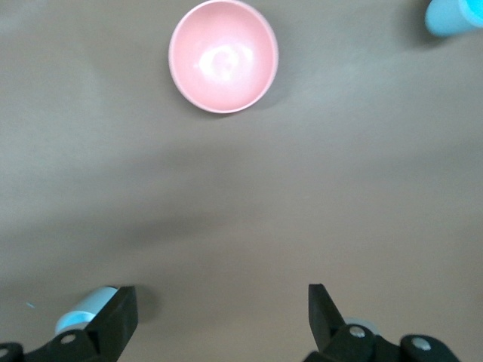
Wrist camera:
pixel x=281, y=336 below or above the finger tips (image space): below
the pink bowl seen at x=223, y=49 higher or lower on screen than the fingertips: higher
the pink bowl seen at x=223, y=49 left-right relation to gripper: left
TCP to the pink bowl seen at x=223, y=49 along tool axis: 10.1 inches
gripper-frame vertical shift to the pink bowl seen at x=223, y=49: 8.3 inches up
